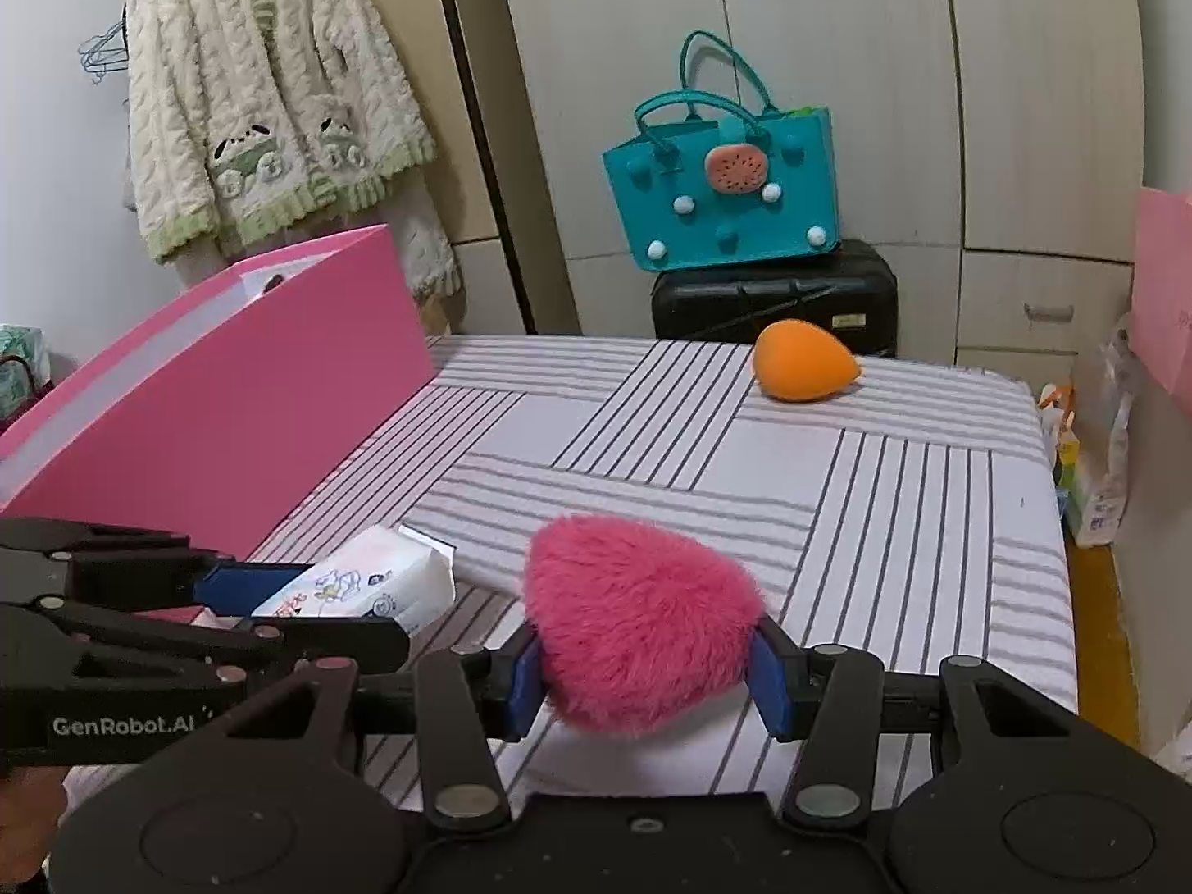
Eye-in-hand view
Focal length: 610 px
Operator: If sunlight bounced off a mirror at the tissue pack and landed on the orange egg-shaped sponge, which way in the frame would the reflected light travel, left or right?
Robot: right
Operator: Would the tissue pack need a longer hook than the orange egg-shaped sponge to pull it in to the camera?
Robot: no
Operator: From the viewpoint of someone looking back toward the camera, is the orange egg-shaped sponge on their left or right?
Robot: left
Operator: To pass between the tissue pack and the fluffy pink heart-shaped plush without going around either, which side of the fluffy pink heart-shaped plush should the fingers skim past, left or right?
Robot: left
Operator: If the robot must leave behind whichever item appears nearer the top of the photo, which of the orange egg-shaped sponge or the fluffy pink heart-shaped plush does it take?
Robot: the fluffy pink heart-shaped plush
